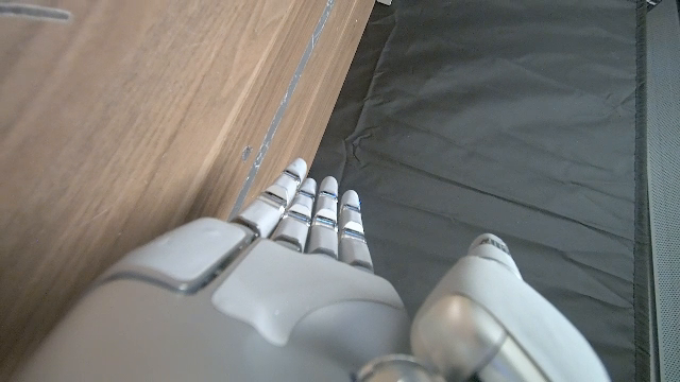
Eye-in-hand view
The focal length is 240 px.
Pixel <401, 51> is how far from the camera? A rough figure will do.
Around 67 centimeters.
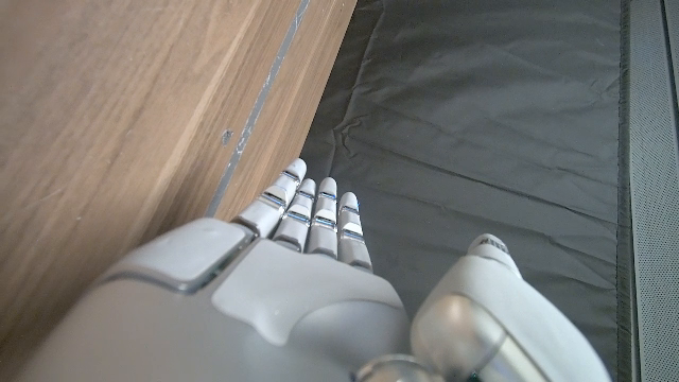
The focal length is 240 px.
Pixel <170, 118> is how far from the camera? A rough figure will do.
Around 16 centimeters.
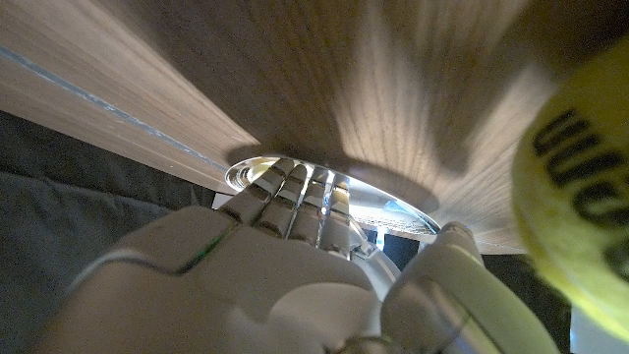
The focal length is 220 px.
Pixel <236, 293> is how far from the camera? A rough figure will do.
Around 5 centimeters.
